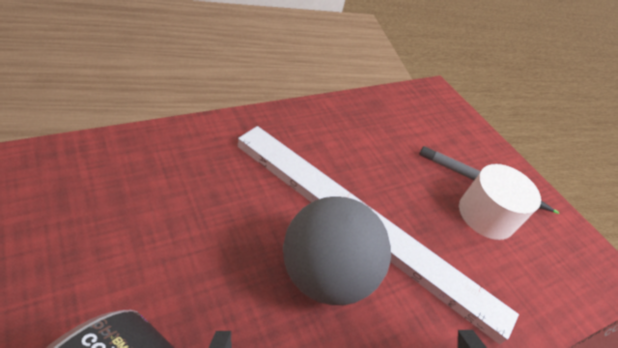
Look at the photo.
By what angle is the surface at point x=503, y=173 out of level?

about 0 degrees

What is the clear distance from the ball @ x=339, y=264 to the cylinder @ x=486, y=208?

about 10 centimetres

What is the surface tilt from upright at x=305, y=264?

about 24 degrees

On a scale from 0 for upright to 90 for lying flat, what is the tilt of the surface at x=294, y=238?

about 27 degrees

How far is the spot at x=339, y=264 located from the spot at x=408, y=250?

about 9 centimetres

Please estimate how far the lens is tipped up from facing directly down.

about 43 degrees

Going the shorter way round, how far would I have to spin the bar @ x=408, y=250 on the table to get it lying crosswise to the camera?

about 38 degrees

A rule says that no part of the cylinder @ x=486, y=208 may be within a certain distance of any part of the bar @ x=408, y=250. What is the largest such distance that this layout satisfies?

about 5 centimetres

